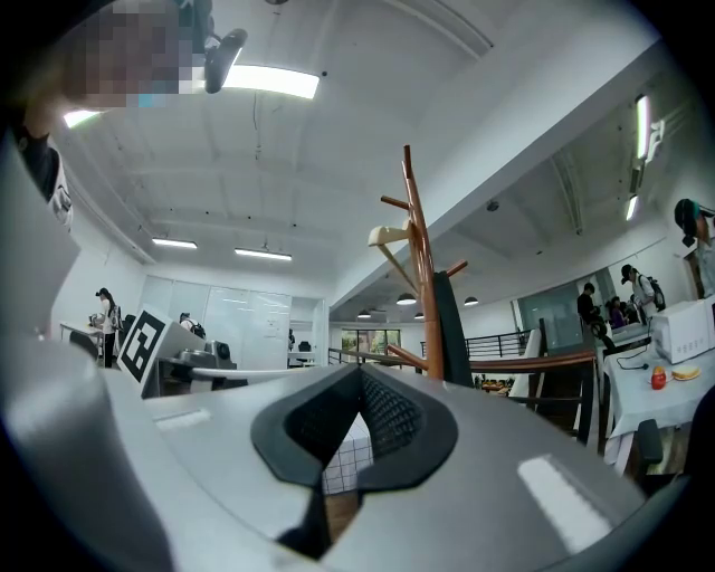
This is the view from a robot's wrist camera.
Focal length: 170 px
[request] Give the range difference of the point at <476, 311> relative to the point at <219, 331>. (Unit: feet) Return JSON.
[reply] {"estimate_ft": 7.9}
[request] So which is further, the point at <292, 223> or the point at <364, 339>? Return JSON.
[reply] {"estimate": "point at <364, 339>"}
[request] Camera distance of the point at <492, 264>, in feet? Return JSON.
[reply] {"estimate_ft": 15.1}
